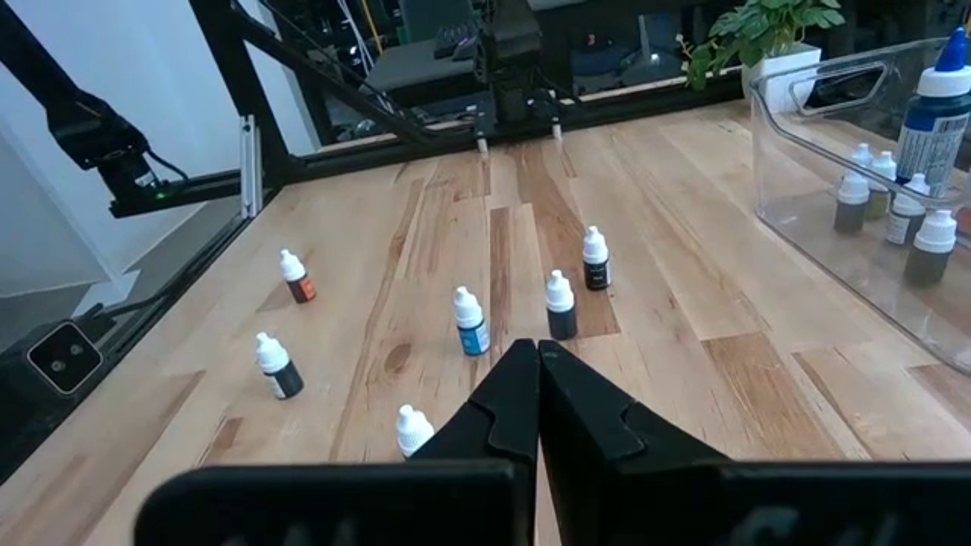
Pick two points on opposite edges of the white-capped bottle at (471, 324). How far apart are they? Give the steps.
Real size ≈ 4.7 cm
Endpoints: (462, 288), (479, 354)
Size in pixels = √((479 − 462)² + (354 − 288)²) = 68 px
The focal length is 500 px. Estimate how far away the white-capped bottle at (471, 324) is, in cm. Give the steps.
Distance = focal length × real size / size in pixels = 500 × 4.7 / 68 = 34.6 cm
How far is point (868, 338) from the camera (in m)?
0.281
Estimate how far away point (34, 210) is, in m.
2.214
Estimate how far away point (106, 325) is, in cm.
43.4
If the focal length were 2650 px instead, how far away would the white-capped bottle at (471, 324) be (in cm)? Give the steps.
Distance = focal length × real size / size in pixels = 2650 × 4.7 / 68 = 183.2 cm
